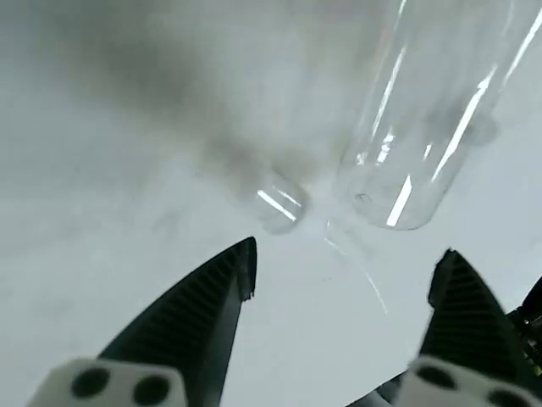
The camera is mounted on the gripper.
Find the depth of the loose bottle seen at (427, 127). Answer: ~8.1 in
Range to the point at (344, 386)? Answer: ~16.6 in
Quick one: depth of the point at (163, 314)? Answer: ~3.8 in
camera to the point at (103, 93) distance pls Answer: ~4.4 in
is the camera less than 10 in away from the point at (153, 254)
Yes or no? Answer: Yes
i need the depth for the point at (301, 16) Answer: ~5.1 in
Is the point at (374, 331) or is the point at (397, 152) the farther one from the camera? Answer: The point at (374, 331)
